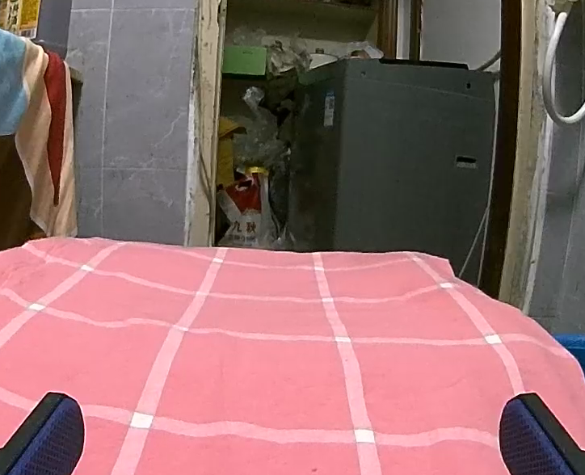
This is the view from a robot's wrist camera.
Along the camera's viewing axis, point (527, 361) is 29.1 cm out.
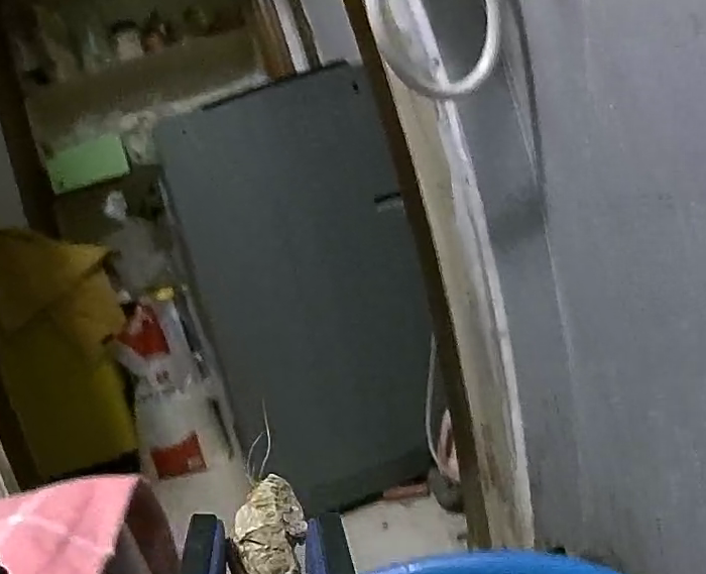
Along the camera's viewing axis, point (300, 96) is 111.7 cm out.
